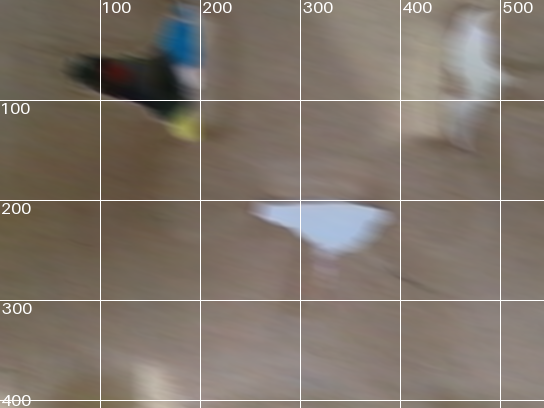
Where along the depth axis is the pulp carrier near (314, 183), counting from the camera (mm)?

Roughly 109 millimetres from the viewpoint.

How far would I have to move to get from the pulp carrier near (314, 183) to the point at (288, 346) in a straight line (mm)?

29 millimetres or so.

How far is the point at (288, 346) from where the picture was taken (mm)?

Roughly 91 millimetres.

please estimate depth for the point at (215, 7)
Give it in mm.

About 107 millimetres.

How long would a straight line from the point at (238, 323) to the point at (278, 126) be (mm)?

Somewhere around 33 millimetres.

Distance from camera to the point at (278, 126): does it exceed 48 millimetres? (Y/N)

Y

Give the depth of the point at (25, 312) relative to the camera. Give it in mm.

About 87 millimetres.

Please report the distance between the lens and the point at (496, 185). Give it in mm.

Depth: 101 millimetres.

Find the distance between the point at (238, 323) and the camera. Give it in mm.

I'd say 95 millimetres.

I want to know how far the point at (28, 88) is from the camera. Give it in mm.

Its depth is about 83 millimetres.

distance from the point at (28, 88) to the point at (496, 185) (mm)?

Roughly 65 millimetres.

